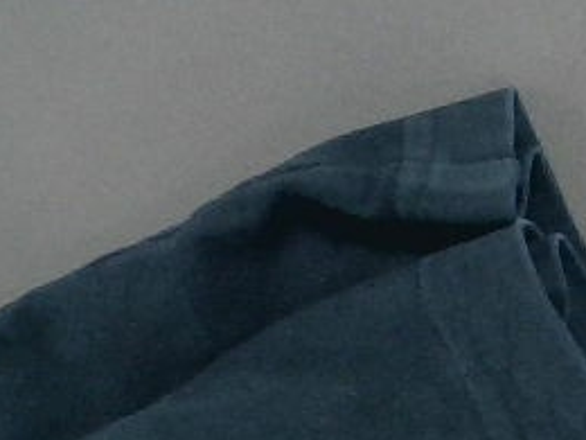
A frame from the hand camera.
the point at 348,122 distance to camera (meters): 0.227
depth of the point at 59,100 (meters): 0.238
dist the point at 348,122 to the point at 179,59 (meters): 0.040
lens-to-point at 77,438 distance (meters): 0.235
